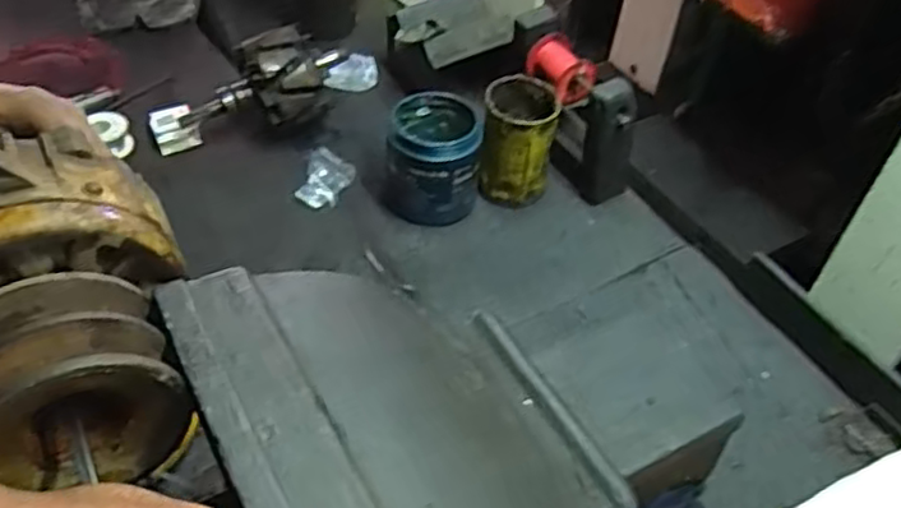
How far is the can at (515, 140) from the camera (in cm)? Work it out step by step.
Edges: (524, 74), (515, 207)
Actual size ≈ 13.9 cm
Size in pixels = √((524 - 515)² + (207 - 74)²) = 133 px
Focal length ≈ 800 px
Distance = focal length · actual size / size in pixels = 800 · 13.9 / 133 = 83.6 cm
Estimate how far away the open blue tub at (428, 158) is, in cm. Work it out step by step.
Edges: (433, 91), (433, 225)
Actual size ≈ 13.7 cm
Size in pixels = 225 - 91 = 134 px
Distance = focal length · actual size / size in pixels = 800 · 13.7 / 134 = 81.8 cm
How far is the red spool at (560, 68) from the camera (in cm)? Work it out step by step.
Edges: (533, 43), (590, 92)
Actual size ≈ 8.0 cm
Size in pixels = √((590 - 533)² + (92 - 43)²) = 75 px
Distance = focal length · actual size / size in pixels = 800 · 8.0 / 75 = 85.3 cm
